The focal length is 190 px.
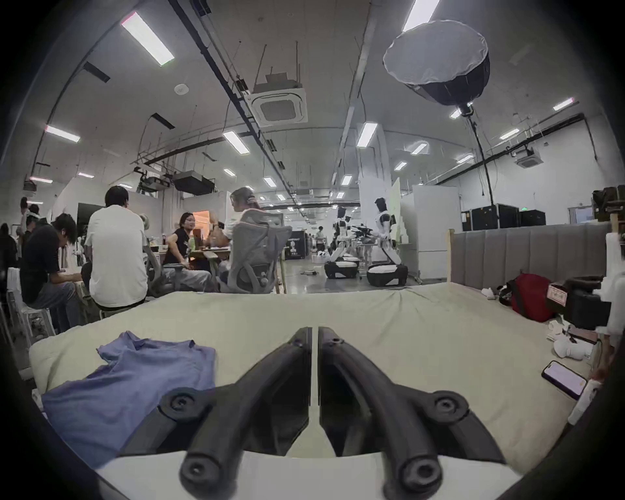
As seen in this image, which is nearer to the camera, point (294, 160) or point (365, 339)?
point (365, 339)

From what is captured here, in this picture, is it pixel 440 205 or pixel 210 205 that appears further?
pixel 210 205

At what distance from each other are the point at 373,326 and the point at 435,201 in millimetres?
3212

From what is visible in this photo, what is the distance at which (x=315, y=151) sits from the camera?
23.021 ft

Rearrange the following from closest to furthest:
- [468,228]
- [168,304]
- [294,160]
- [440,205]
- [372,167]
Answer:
[168,304] < [440,205] < [468,228] < [372,167] < [294,160]

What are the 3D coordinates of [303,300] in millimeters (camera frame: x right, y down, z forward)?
(-50, 269, 977)

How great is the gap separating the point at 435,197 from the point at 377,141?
413.1 cm

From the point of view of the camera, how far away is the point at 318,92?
394.5 cm

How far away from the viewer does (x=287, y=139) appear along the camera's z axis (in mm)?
6291

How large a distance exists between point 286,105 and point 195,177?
4624 millimetres

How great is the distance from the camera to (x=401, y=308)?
2.472ft

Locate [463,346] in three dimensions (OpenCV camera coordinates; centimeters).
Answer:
(43.1, 27.7, 37.0)

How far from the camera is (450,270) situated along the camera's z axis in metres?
1.076

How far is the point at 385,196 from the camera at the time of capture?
19.038ft

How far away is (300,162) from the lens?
25.648 ft

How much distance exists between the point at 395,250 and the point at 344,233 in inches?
44.87

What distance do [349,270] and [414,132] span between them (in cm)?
623.9

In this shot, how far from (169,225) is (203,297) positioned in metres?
7.216

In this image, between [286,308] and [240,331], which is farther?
[286,308]

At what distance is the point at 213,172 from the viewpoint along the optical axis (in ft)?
21.724

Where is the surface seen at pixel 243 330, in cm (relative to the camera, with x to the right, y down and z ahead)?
(-25.0, 28.9, 59.8)

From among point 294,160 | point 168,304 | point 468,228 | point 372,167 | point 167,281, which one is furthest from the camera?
point 294,160

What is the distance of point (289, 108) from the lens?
2.725 meters
